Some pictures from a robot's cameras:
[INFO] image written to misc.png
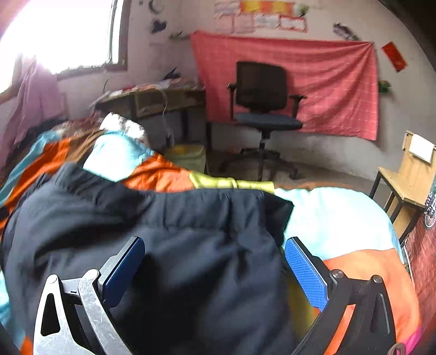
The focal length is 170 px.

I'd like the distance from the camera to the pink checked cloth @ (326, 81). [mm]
1050 mm
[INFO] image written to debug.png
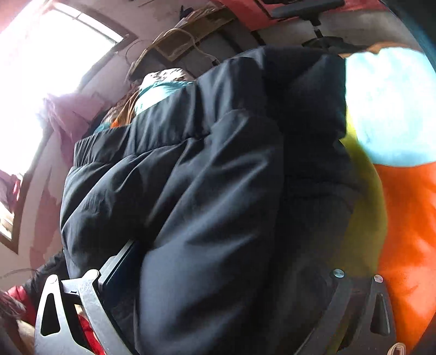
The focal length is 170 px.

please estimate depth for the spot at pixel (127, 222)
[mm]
99 mm
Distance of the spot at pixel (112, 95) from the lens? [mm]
802 mm
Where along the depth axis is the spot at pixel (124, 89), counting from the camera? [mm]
832 mm
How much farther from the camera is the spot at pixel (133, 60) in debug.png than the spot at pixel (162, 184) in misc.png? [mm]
406 mm
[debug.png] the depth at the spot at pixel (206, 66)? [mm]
792 mm
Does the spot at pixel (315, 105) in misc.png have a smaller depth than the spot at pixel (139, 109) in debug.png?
no
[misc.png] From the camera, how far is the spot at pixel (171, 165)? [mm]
495 mm
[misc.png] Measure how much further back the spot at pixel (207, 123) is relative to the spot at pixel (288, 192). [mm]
1380 mm
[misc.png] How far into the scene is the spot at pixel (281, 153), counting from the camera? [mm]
1617 mm
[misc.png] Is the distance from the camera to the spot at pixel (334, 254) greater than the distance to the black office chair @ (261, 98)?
no
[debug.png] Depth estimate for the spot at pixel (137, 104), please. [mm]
488 mm
